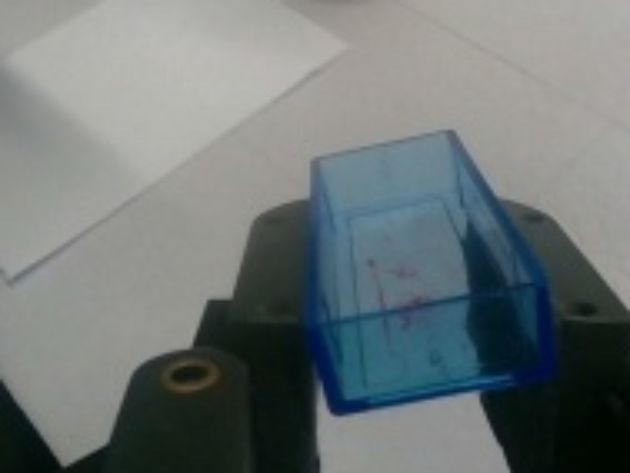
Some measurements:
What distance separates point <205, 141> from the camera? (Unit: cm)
26.0
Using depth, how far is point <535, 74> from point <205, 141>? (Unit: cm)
12.2
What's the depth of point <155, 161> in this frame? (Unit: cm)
25.8
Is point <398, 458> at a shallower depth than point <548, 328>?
No.
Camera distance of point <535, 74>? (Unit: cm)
26.0
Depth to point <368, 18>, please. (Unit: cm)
28.8
